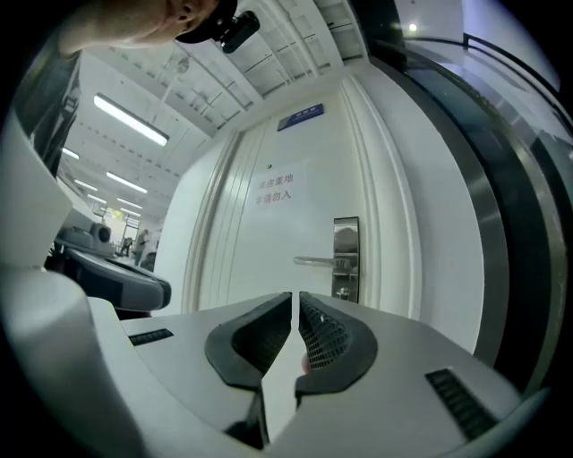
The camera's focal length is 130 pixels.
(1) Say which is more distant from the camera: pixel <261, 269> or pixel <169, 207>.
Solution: Pixel <169, 207>.
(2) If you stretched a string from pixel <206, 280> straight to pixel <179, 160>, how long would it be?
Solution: 259 cm.
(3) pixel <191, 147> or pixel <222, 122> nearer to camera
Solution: Pixel <222, 122>.
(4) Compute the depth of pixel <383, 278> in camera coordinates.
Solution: 25 cm.
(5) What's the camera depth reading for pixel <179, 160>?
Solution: 195 cm.
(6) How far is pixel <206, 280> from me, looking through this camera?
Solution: 61 cm.
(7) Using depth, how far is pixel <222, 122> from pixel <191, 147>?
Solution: 78 cm.
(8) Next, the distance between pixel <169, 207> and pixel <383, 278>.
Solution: 222 cm.
